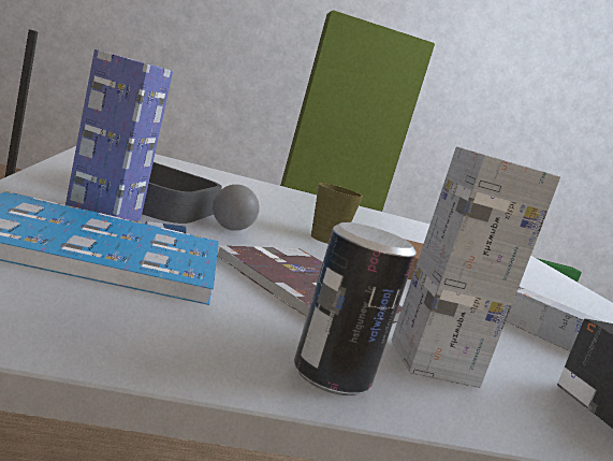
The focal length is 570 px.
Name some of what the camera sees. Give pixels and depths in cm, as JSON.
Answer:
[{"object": "book", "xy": [91, 246], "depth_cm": 55.1}, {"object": "ball", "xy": [235, 207], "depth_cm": 79.1}, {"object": "can", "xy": [353, 307], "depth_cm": 41.6}, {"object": "box", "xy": [471, 265], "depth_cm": 49.2}]

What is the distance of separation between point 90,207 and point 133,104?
0.437 ft

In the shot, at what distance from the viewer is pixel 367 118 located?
224.1cm

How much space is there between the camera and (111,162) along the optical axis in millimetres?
662

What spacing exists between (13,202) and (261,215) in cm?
43.6

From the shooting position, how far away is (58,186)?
79.7 centimetres

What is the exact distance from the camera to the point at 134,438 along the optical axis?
4.604ft

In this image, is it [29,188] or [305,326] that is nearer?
[305,326]

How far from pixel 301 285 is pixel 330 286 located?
204mm

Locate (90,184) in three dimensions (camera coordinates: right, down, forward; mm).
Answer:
(-253, -54, 671)

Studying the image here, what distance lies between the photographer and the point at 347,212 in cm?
89.9

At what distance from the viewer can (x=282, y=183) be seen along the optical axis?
7.596 ft

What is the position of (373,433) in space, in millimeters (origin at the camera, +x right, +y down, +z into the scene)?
(46, 141, 397)

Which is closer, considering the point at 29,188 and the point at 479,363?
the point at 479,363

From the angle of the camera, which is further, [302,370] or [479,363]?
[479,363]

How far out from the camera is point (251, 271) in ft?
2.103

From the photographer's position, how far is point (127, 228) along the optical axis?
0.639 m

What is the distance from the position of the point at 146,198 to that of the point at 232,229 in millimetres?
125
